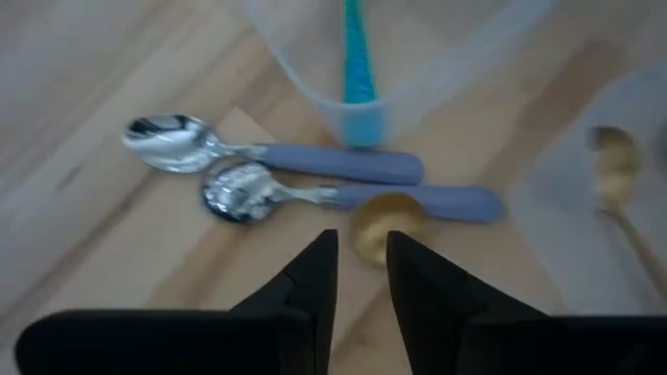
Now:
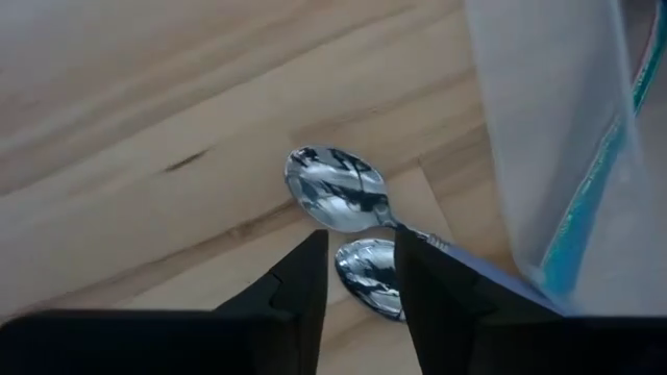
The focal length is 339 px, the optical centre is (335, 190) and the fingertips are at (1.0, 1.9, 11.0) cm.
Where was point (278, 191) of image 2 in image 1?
[141, 167]
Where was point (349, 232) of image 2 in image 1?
[201, 170]
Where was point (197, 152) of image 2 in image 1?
[71, 170]
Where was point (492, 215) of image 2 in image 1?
[302, 114]
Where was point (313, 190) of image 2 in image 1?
[157, 151]
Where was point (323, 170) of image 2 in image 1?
[165, 134]
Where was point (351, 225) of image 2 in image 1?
[200, 164]
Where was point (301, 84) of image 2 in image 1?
[136, 89]
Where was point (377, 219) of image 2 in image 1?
[213, 151]
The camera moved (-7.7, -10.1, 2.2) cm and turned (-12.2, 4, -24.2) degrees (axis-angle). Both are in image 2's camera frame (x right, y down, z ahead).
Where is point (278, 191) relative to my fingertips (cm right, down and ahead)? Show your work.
In image 1: (141, 167)
Lens distortion: small
With the camera's turn undone = (141, 167) rotated by (12.2, -4, 24.2) degrees = (140, -2)
Disparity in y = -2 - 191 = -193 px
Pixels from centre = -2 - 190 = -192 px
Depth = (focal length * move down - pixels from centre * move ahead) / disparity = (339 * (-10.1) - (-192) * 2.2) / (-193) = (-3423.9 - (-422.4)) / (-193) = -3001.5 / (-193) = 15.6 cm
Right of the camera = (x - centre x) * depth / focal length = (278 - 335) * 15.6 / 339 = -2.6 cm
Down from the camera = (y - centre y) * depth / focal length = (191 - 190) * 15.6 / 339 = 0.0 cm
Offset = (right, down, depth) - fingertips = (-2.6, 0.0, 15.6) - (1.0, 1.9, 11.0) = (-3.6, -1.9, 4.6) cm
Between the fingers? no
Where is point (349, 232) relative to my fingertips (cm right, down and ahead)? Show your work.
In image 1: (201, 170)
Lens distortion: small
With the camera's turn undone = (201, 170) rotated by (12.2, -4, 24.2) degrees = (203, 32)
Disparity in y = 32 - 232 = -200 px
Pixels from centre = 32 - 190 = -158 px
Depth = (focal length * move down - pixels from centre * move ahead) / disparity = (339 * (-10.1) - (-158) * 2.2) / (-200) = (-3423.9 - (-347.6)) / (-200) = -3076.3 / (-200) = 15.4 cm
Right of the camera = (x - centre x) * depth / focal length = (349 - 335) * 15.4 / 339 = 0.6 cm
Down from the camera = (y - centre y) * depth / focal length = (232 - 190) * 15.4 / 339 = 1.9 cm
Offset = (right, down, depth) - fingertips = (0.6, 1.9, 15.4) - (1.0, 1.9, 11.0) = (-0.4, 0.0, 4.4) cm
Between the fingers? no
